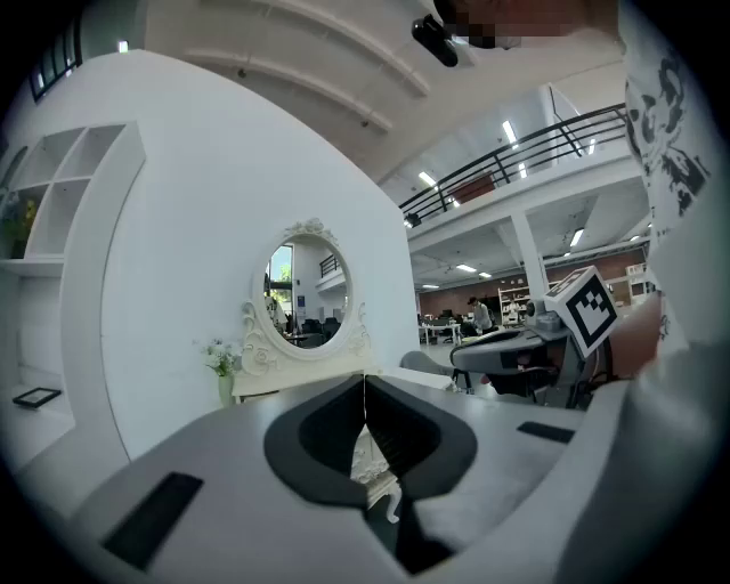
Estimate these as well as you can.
Looking at the spot at (414,399) and the vanity at (300,363), the one further back is the vanity at (300,363).
Relative to the camera, the spot at (418,282) is deeper than the spot at (477,430) by 479.9 centimetres.
Of the spot at (254,274) and the spot at (502,335), the camera is farther from the spot at (254,274).
The distance from the camera to the spot at (233,324) is 62.1 centimetres.
